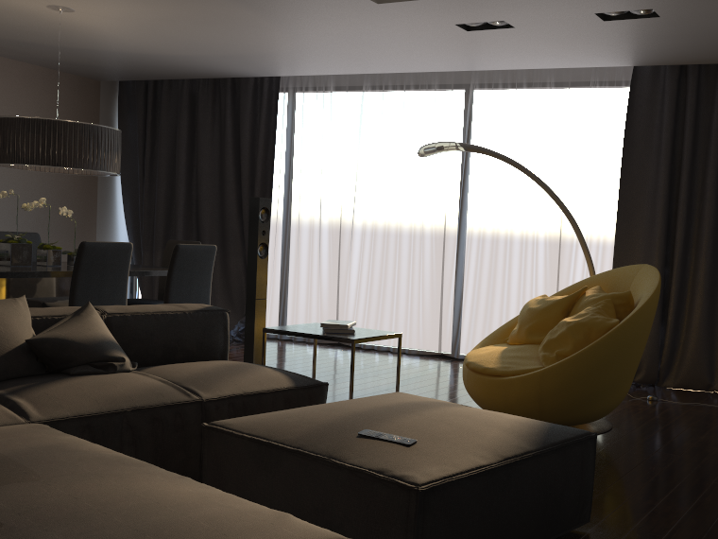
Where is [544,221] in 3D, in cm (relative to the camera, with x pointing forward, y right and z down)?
(711, 161, -42)

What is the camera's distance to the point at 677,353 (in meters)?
6.31

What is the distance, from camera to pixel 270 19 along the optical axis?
5.78 meters

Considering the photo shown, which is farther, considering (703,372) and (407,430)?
(703,372)

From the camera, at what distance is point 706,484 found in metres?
3.72

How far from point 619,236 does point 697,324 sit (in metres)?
0.92

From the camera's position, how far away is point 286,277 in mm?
8401

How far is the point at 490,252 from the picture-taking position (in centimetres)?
736

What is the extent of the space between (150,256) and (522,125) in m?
4.11

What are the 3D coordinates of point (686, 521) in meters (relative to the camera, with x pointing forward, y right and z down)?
(3.20, 1.32, 1.02)

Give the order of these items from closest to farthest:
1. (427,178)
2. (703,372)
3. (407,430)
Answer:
1. (407,430)
2. (703,372)
3. (427,178)

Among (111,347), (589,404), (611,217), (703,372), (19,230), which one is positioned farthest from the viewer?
(19,230)

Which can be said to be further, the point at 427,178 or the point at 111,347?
the point at 427,178

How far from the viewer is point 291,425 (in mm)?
2955

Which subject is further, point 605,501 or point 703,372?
point 703,372

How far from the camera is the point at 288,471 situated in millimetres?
2740

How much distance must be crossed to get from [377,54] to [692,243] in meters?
2.87

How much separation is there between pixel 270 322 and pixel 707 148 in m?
4.51

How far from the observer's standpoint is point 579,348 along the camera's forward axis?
14.6 feet

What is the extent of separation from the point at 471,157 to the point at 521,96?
0.69 metres

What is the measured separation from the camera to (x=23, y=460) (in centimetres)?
240

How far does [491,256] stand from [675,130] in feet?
6.43

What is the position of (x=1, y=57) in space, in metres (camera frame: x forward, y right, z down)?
(8.04, -3.16, -1.89)
